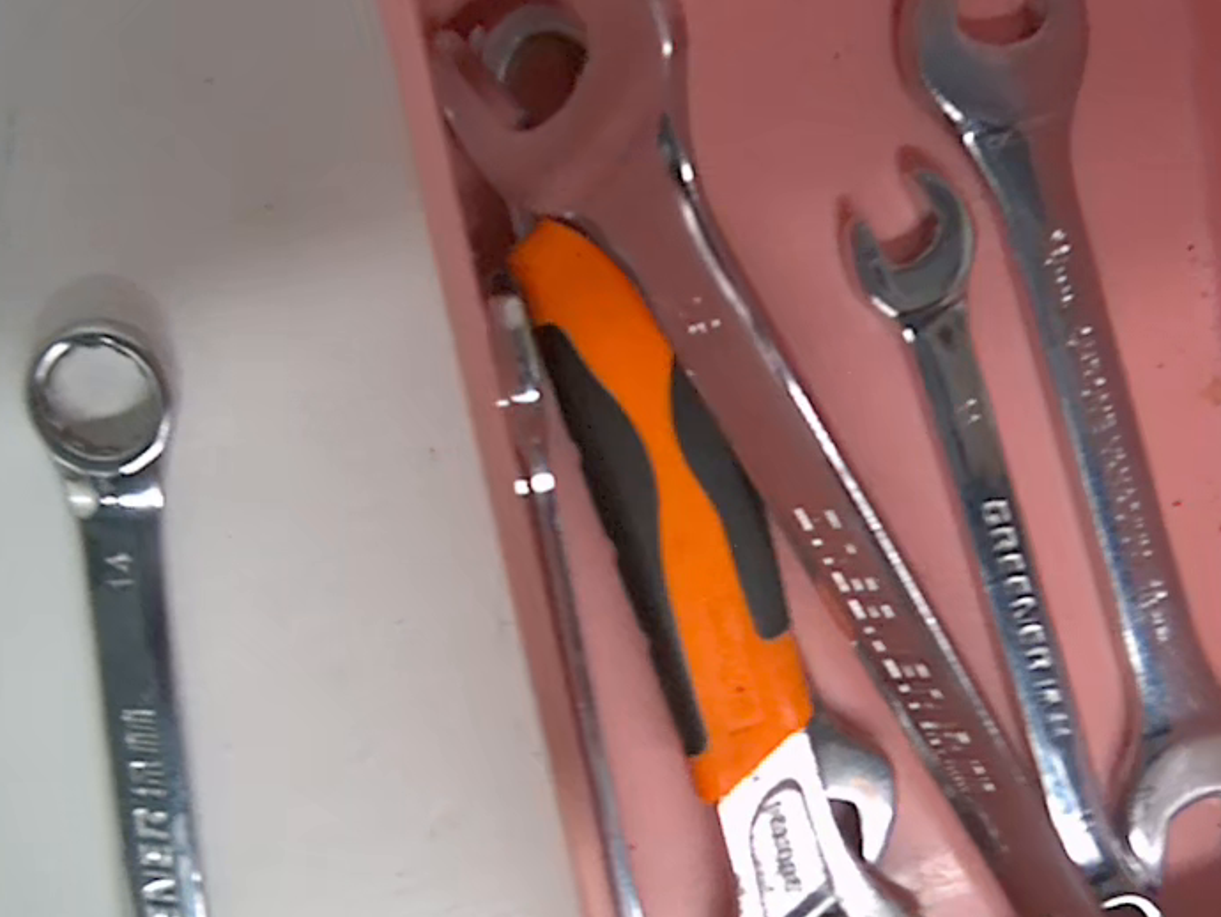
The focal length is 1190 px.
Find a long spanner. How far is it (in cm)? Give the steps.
Location: (1000, 89)
Endpoints: (994, 39), (1192, 805)
Apparent size = sqrt((1192 - 994)^2 + (805 - 39)^2) = 791 px
Real size ≈ 14.0 cm
Distance = focal length * real size / apparent size = 1190 * 14.0 / 791 = 21.1 cm
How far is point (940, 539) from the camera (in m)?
0.22
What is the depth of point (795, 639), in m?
0.21
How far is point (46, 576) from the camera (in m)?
0.20
